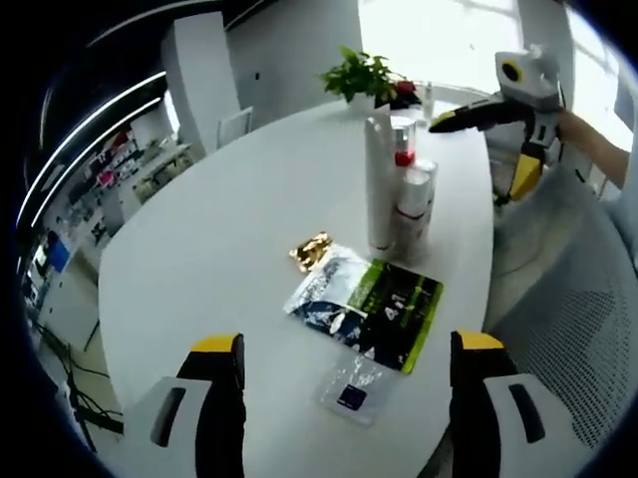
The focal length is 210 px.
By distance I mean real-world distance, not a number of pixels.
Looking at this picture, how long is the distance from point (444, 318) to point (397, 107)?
120.3cm

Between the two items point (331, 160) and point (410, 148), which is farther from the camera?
point (331, 160)

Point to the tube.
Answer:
(378, 184)

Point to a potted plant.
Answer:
(367, 76)

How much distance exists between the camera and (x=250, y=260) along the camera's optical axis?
1.000 ft

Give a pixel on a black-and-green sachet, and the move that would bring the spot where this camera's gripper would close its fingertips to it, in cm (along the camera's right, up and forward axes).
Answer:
[369,309], offset (3.5, -2.0, 10.1)

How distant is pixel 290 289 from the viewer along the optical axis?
26.0 cm

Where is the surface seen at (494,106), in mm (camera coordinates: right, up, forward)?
(193, 173, 165)

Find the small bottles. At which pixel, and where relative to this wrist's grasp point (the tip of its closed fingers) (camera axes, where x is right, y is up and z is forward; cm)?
(413, 198), offset (7.4, 9.6, 7.0)

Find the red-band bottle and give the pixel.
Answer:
(403, 139)

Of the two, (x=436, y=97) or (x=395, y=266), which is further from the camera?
(x=436, y=97)

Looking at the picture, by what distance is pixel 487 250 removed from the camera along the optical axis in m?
0.258

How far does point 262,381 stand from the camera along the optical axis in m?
0.179

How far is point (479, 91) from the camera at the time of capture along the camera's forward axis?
130.6cm

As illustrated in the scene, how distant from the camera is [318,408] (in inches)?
6.19

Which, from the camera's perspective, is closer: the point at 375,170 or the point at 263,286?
the point at 375,170

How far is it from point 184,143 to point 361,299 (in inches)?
122.65

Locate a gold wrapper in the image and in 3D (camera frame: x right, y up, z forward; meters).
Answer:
(310, 252), at (-0.042, -0.010, 0.299)

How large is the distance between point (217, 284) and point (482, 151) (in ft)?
2.527

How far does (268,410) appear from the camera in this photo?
15.6 cm

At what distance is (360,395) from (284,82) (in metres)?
3.058

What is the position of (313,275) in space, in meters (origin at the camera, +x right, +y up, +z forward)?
(-0.034, -0.039, 0.269)

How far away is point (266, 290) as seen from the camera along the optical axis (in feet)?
0.864
